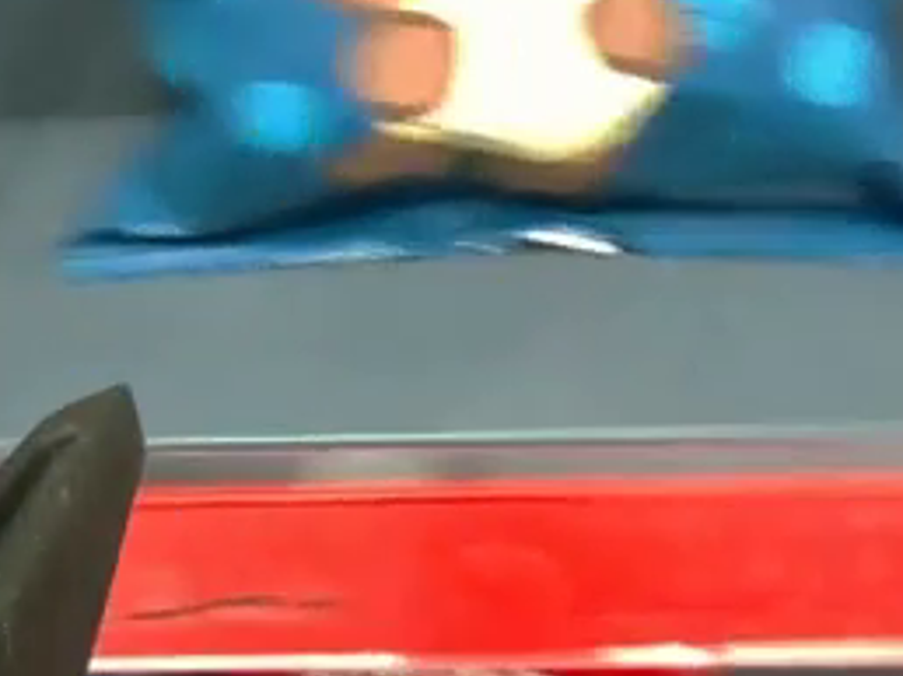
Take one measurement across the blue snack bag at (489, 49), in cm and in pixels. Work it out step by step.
Actual size ~ 15.7 cm
Endpoints: (152, 55), (887, 43)
Size in the image = sqrt((887 - 152)**2 + (55 - 43)**2) = 735 px
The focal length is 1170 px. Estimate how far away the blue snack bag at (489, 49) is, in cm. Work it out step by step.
Distance from the camera = focal length * actual size / size in the image = 1170 * 15.7 / 735 = 25.0 cm
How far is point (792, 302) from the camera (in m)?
0.263
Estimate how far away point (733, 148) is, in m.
0.257
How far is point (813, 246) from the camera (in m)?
0.274
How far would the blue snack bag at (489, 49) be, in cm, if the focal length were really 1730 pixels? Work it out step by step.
Distance from the camera = focal length * actual size / size in the image = 1730 * 15.7 / 735 = 37.0 cm
